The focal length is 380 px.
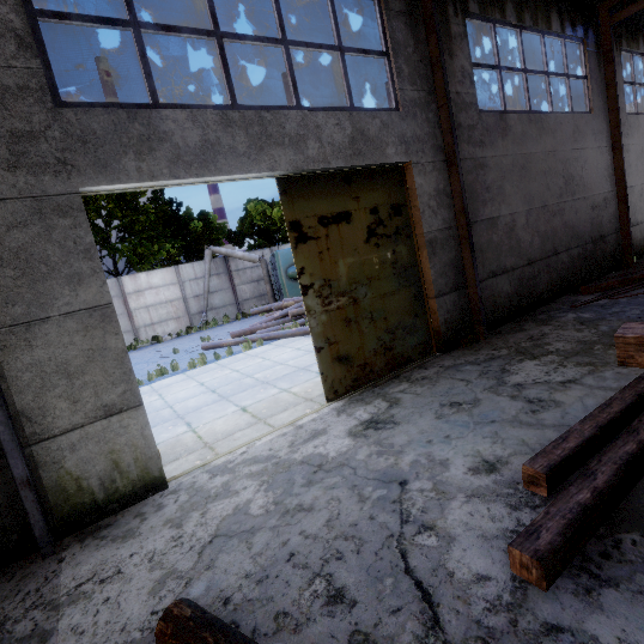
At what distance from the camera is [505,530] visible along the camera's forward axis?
324 cm

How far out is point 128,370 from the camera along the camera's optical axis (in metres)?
4.78

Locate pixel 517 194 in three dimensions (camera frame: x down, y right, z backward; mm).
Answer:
(-3100, 4734, -9231)

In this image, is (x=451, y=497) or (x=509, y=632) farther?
(x=451, y=497)

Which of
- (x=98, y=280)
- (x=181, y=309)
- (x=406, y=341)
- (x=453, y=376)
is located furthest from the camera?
(x=181, y=309)

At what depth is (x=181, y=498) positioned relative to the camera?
478cm

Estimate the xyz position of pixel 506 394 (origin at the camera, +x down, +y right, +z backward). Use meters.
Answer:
(1.04, 2.69, -5.62)

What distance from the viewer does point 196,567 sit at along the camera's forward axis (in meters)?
3.58

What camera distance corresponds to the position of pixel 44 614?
3426mm

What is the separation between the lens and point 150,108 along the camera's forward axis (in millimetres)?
4852

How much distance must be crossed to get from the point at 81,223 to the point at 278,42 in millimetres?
4041

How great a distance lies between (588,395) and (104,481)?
6227mm

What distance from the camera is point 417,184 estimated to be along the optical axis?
7394 mm

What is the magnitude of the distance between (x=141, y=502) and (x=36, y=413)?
1.67m

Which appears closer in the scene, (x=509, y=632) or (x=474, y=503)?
(x=509, y=632)

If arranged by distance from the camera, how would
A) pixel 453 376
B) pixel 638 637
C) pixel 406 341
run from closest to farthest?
pixel 638 637, pixel 453 376, pixel 406 341

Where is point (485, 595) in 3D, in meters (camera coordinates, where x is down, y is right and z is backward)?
(1.90, 1.14, -2.74)

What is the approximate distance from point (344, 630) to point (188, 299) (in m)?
20.5

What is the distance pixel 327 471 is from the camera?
468 centimetres

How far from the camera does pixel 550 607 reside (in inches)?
101

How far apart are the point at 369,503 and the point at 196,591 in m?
1.73

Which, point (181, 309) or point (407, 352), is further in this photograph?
point (181, 309)

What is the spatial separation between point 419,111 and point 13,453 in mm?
8209
